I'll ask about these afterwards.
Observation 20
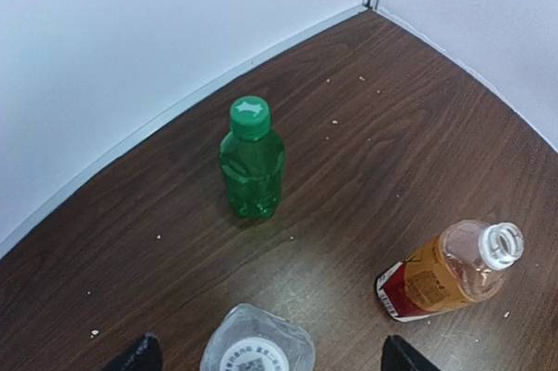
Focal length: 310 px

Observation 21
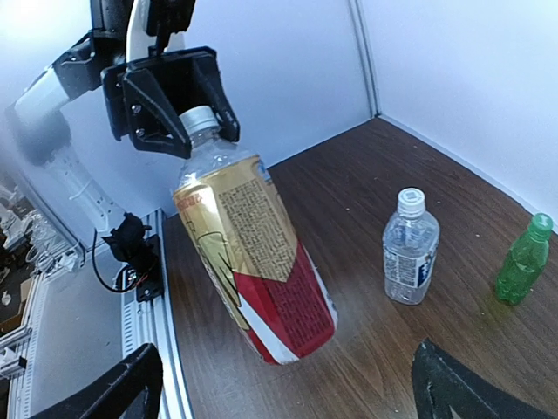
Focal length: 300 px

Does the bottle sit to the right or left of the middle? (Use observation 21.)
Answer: right
